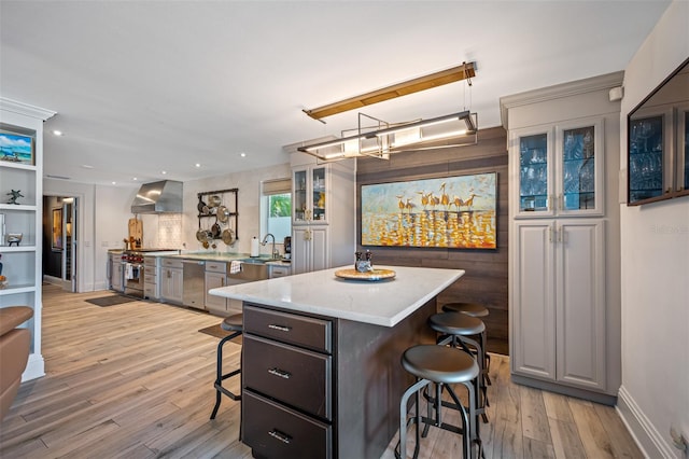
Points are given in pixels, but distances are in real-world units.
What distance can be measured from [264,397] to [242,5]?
2002 millimetres

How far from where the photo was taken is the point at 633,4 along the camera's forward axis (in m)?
1.53

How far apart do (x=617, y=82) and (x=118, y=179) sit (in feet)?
25.2

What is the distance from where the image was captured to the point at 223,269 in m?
4.59

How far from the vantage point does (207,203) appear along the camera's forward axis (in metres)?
6.00

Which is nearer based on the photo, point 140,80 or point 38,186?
point 140,80

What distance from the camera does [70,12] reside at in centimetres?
155

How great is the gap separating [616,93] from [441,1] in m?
1.62

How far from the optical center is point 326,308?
1.36m

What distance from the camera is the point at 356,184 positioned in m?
4.06

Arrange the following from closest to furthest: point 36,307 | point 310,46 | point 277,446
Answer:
point 277,446
point 310,46
point 36,307

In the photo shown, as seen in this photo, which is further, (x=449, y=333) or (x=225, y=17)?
(x=449, y=333)

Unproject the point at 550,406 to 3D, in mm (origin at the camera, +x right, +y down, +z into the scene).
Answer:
(1513, 1300, 2236)

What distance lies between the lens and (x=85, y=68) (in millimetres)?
2074

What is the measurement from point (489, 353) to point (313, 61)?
3.20m

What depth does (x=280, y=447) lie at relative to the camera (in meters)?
1.54

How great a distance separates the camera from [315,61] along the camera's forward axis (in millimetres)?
2016

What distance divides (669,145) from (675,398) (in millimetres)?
1235

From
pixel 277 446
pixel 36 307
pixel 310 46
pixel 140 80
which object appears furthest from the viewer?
pixel 36 307

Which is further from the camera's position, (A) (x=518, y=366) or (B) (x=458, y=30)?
(A) (x=518, y=366)

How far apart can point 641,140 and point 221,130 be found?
11.6 ft

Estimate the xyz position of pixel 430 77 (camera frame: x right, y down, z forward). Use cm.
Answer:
(61, -109, 218)

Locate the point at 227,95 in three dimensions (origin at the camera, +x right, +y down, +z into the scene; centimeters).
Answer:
(-96, -110, 250)
